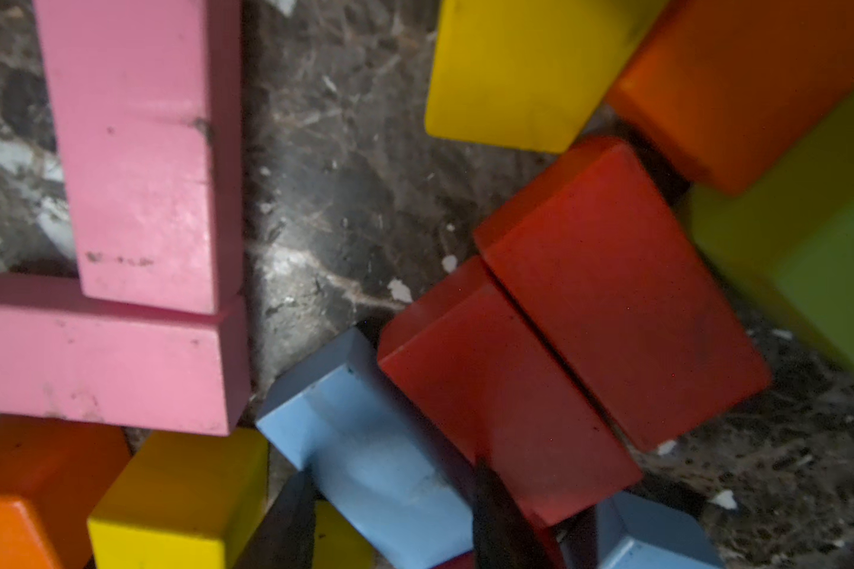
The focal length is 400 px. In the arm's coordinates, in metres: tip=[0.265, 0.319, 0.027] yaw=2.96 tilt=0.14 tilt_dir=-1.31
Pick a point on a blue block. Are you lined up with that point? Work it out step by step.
Blue block: pixel (365, 439)
Spot straight below the gripper: (388, 486)
Gap right in the image ≈ -0.005 m
Gap up in the image ≈ 0.013 m
Image right, in the arm's axes = (cos(yaw), sin(yaw)) = (cos(2.96), sin(2.96)) = (-0.984, 0.181)
Image up, in the arm's axes = (-sin(yaw), cos(yaw)) = (-0.181, -0.984)
Move = gap right * image right + gap up * image up = -0.005 * (-0.984, 0.181) + 0.013 * (-0.181, -0.984) = (0.003, -0.014) m
New position = tip + move = (0.265, 0.319) + (0.003, -0.014) = (0.268, 0.305) m
Distance to move = sqrt(0.003^2 + (-0.014)^2) = 0.014 m
Lined up (within 0.02 m)? 0.014 < 0.02, so yes
